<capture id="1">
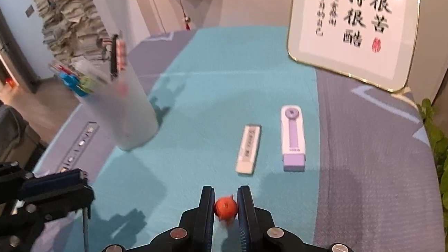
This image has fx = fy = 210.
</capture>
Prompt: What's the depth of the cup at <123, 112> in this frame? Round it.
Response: About 21 centimeters.

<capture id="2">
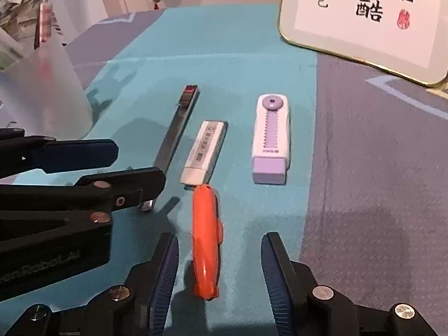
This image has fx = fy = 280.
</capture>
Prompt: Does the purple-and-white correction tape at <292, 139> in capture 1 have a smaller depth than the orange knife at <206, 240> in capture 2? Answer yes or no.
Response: No.

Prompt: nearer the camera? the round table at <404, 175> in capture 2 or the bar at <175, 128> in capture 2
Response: The round table.

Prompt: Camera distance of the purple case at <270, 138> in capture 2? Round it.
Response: About 18 centimeters.

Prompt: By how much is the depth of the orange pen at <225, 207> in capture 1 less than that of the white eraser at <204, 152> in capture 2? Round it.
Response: 8 centimeters.

